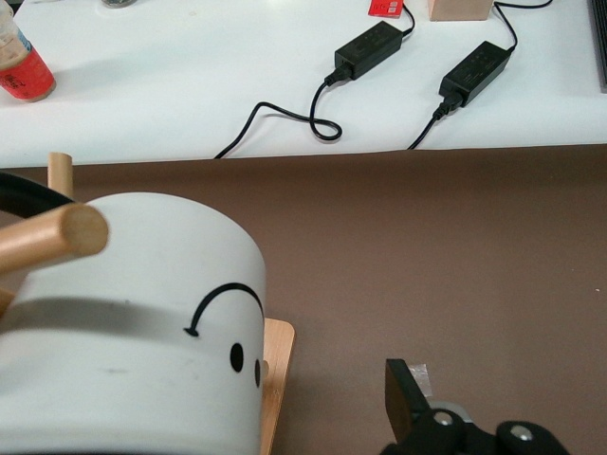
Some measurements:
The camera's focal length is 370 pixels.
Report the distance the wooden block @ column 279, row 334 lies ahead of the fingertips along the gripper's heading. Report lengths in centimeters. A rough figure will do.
20 cm
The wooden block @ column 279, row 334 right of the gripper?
no
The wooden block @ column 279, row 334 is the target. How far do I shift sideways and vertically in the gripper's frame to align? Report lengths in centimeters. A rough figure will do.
left 2 cm, down 6 cm
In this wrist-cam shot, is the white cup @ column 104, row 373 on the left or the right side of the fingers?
left
